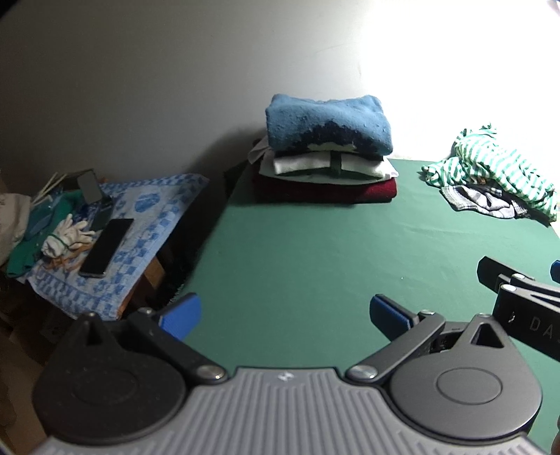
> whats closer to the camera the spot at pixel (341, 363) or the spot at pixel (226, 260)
the spot at pixel (341, 363)
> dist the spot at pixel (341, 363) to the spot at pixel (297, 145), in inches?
13.1in
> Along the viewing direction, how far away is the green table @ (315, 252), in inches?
15.9in
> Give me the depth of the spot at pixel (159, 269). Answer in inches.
24.2in
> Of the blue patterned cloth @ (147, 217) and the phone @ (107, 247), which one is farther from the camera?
the blue patterned cloth
